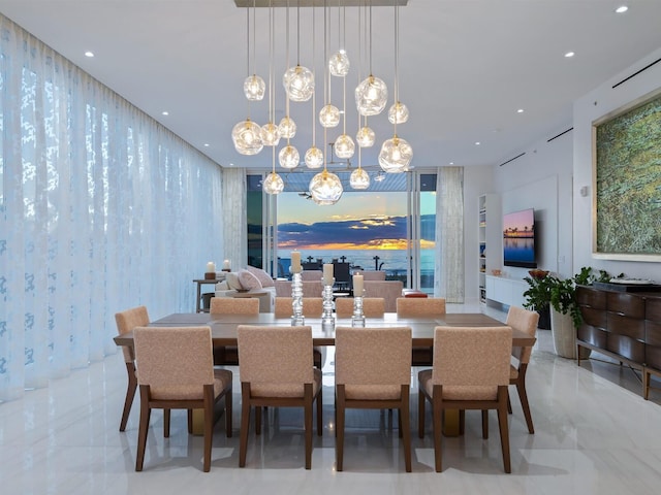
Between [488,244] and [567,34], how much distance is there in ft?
19.2

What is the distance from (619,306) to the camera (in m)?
3.91

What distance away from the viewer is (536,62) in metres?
4.24

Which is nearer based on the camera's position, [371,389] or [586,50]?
[371,389]

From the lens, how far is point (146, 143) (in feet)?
20.0

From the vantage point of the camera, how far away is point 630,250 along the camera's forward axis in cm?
428

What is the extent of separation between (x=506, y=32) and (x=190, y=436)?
3983mm

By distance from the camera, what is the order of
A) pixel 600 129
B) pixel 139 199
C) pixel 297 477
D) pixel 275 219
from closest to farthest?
1. pixel 297 477
2. pixel 600 129
3. pixel 139 199
4. pixel 275 219

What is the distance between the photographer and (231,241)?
10.2 metres

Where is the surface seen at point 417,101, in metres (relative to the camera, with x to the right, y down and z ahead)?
(1.09, -1.82, 5.42)

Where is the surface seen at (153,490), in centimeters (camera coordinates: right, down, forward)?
(-91, 126, 225)

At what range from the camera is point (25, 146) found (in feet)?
12.4

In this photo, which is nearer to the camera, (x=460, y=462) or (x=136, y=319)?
(x=460, y=462)

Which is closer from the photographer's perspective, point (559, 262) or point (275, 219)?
point (559, 262)

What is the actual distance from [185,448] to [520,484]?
1979mm

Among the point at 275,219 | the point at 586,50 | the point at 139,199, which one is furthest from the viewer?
the point at 275,219

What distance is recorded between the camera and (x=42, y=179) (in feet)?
12.9

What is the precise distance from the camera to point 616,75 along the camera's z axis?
4.54 metres

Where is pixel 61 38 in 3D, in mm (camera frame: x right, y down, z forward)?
(-2343, -1821, 3795)

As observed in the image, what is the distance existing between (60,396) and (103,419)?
0.77 meters

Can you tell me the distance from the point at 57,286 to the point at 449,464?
3769mm

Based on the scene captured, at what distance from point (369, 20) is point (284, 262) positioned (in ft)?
36.6

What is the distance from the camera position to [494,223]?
9125mm
